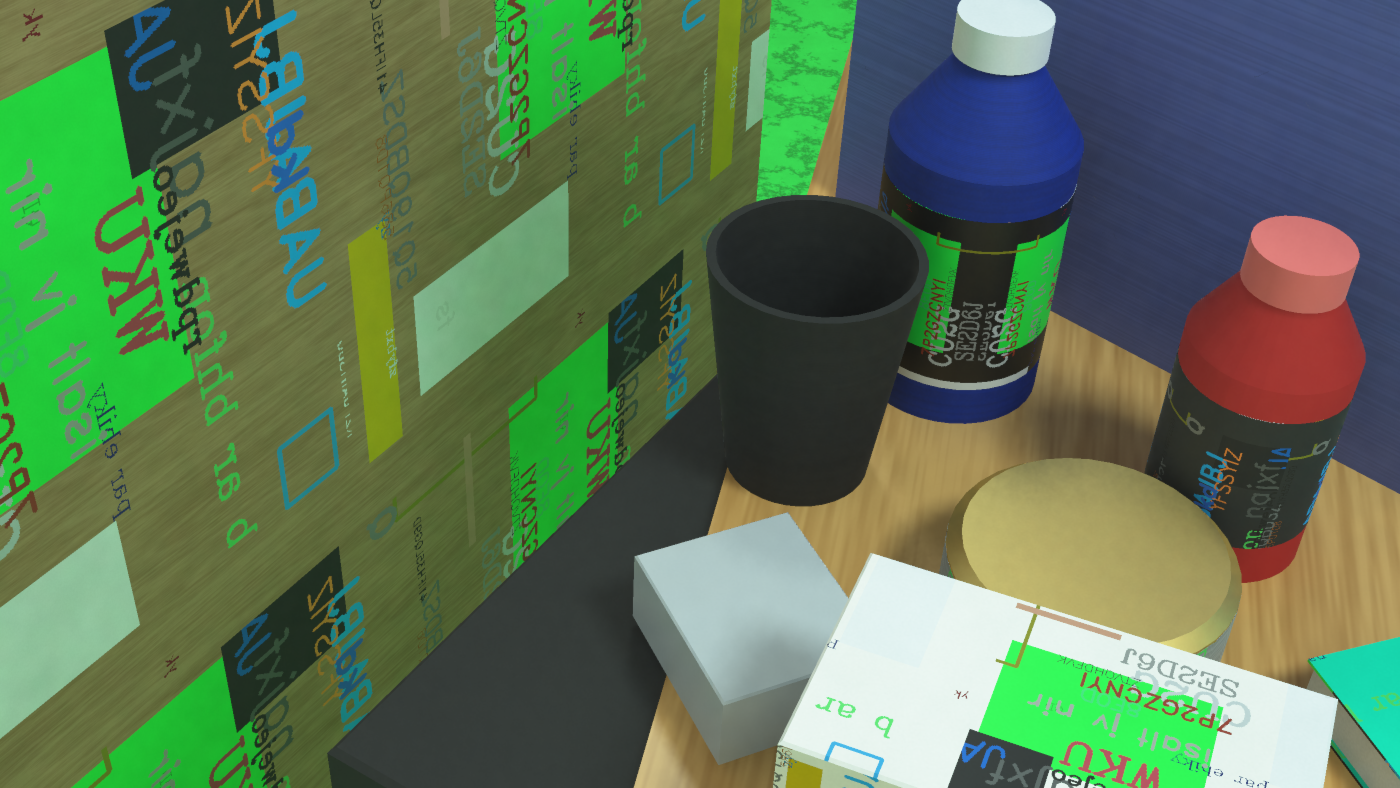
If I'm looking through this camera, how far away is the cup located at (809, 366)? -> 52.0 centimetres
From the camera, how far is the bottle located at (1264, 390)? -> 50.1 centimetres
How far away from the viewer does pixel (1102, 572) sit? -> 50.0 centimetres
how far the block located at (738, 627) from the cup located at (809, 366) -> 8.2 centimetres
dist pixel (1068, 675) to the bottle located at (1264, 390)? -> 13.3 centimetres
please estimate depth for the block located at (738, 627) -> 48.9 centimetres
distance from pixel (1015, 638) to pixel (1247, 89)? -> 22.6 centimetres
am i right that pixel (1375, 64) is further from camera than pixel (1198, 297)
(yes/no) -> No
